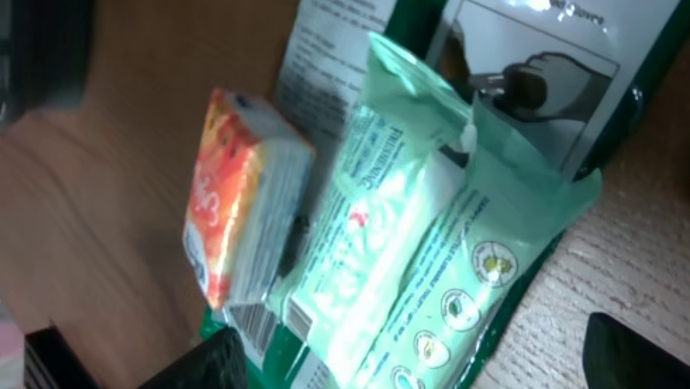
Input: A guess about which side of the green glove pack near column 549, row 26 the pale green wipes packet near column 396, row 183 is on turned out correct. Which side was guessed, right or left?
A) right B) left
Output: B
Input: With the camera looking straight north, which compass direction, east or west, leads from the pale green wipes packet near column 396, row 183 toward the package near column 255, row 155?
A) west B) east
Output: A
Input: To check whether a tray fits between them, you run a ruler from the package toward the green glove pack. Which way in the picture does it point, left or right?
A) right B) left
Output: A
